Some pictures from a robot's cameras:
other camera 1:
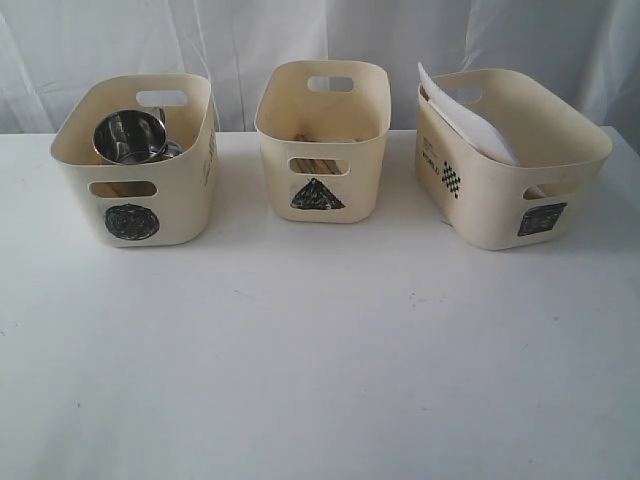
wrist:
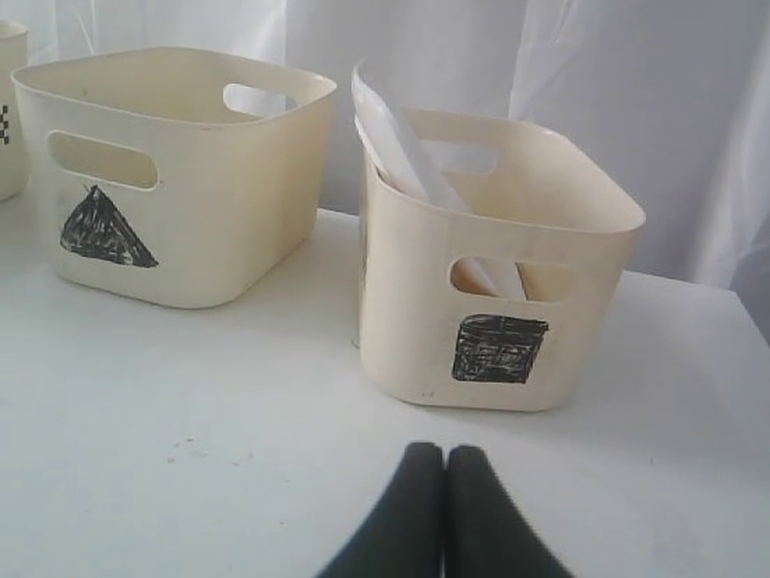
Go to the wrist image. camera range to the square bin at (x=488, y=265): 435 millimeters
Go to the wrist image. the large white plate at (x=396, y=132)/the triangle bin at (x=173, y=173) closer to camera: the large white plate
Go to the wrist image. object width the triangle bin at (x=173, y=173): 242 millimeters
